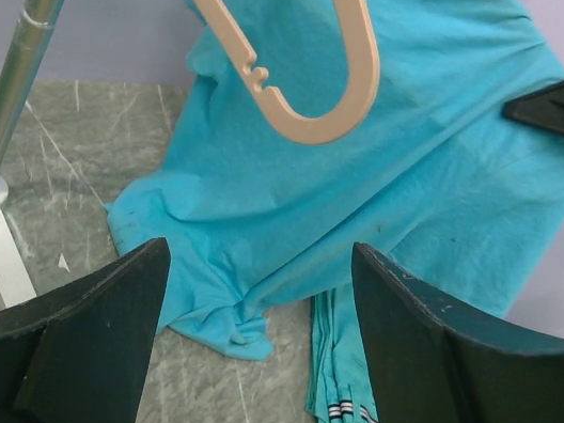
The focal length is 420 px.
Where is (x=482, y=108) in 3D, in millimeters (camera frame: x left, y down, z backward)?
(-175, -90, -364)

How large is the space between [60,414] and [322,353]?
573 mm

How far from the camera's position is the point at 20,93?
343 millimetres

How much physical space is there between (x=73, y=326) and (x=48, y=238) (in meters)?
0.462

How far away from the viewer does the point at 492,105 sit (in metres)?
0.363

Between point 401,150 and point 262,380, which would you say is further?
point 262,380

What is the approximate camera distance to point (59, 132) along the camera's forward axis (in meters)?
0.565

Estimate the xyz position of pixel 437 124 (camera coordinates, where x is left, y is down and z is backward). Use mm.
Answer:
(-141, -79, -379)

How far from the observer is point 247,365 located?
554 millimetres

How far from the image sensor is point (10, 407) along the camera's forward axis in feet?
0.208

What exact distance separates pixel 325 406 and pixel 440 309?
21.12 inches

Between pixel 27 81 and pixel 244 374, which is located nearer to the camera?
pixel 27 81

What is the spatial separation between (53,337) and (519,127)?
38.8 centimetres

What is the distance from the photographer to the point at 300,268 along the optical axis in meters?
0.497

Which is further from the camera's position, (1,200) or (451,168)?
(1,200)

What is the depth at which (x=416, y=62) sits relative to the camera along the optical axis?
0.378 metres

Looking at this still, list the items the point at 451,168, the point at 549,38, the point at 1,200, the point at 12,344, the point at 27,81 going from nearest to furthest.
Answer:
the point at 12,344 → the point at 27,81 → the point at 451,168 → the point at 1,200 → the point at 549,38

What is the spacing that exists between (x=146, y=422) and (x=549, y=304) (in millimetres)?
685

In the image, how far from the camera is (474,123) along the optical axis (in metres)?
0.370

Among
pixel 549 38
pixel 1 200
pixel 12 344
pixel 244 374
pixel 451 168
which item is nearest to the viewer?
pixel 12 344

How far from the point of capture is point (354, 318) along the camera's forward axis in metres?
0.677

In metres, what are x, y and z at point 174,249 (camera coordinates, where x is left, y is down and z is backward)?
(0.141, 0.050, -0.549)

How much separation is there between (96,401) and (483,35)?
389 mm
